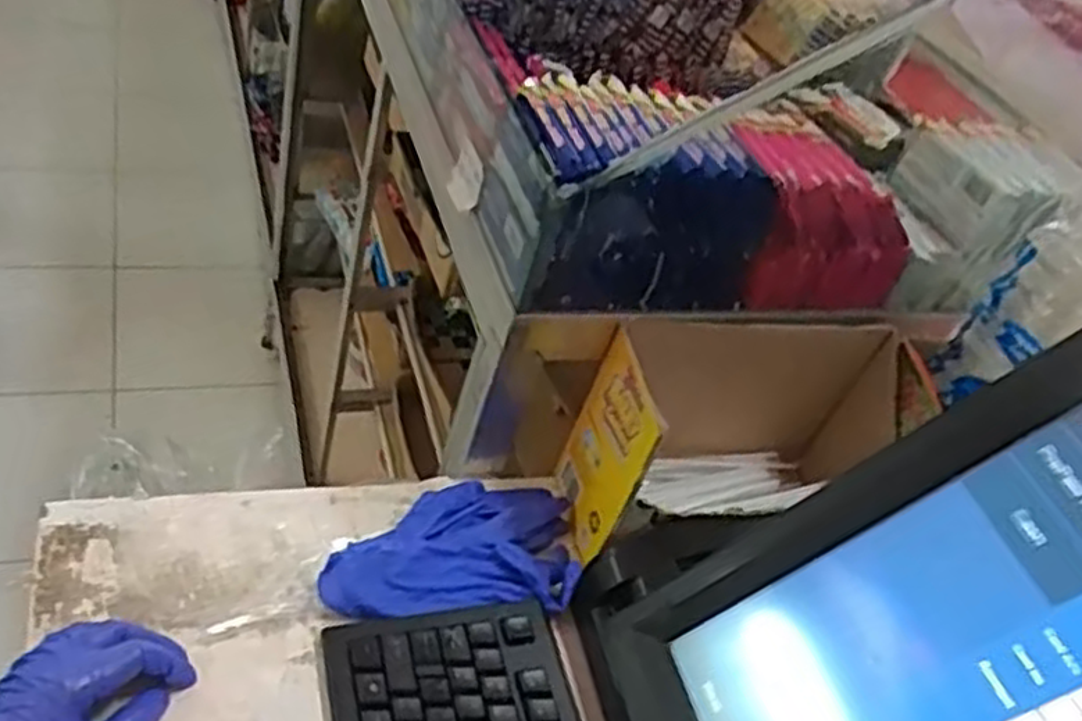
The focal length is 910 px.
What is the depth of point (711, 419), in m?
0.614
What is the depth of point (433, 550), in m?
0.630
